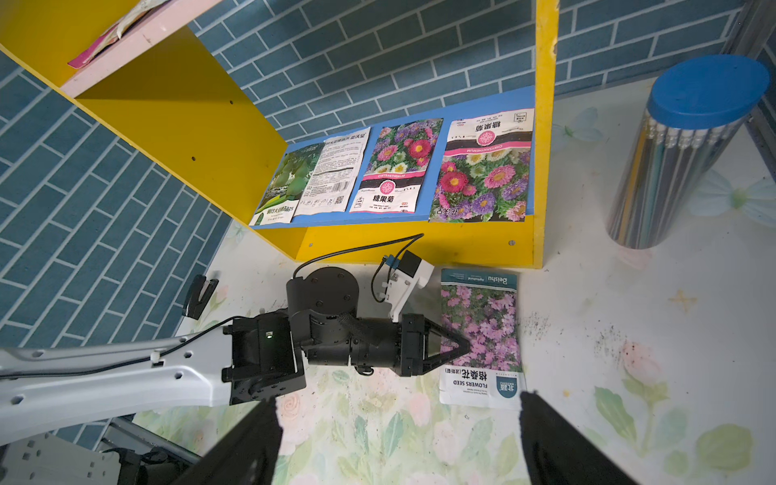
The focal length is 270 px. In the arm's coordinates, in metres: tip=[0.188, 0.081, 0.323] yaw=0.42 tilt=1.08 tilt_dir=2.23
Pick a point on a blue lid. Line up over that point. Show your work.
Blue lid: at (709, 89)
Where the gripper would land: (493, 430)
Offset right in the picture ≈ 0.226 m
Offset up in the picture ≈ 0.214 m
Picture right, in the arm's axes = (cos(yaw), sin(yaw)) = (cos(0.42), sin(0.42)) = (0.913, 0.408)
Picture up, in the arm's axes = (-sin(yaw), cos(yaw)) = (-0.408, 0.913)
Move = offset right * picture right + offset up * picture up = 0.226 * (0.913, 0.408) + 0.214 * (-0.408, 0.913) = (0.119, 0.288) m
New position = tip + move = (0.188, 0.081) + (0.119, 0.288) = (0.307, 0.369) m
Length of the move = sqrt(0.119^2 + 0.288^2) = 0.312 m
Lined up already (within 0.02 m)? 0.312 >= 0.02, so no
